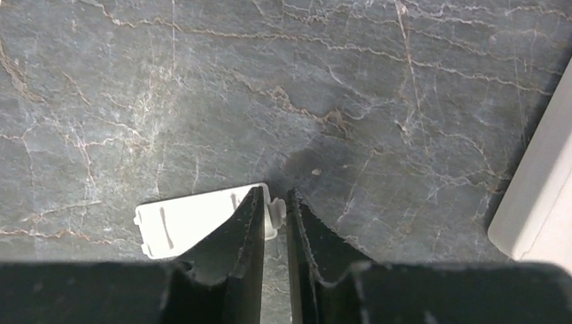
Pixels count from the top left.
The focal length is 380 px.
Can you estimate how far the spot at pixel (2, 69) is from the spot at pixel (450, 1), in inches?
About 7 in

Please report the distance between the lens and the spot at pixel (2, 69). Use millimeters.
About 146 mm

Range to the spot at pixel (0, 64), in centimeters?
About 15 cm

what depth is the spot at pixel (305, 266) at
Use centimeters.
About 8 cm

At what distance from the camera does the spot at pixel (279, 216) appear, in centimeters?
About 16 cm

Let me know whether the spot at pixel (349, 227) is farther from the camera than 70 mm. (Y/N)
Y

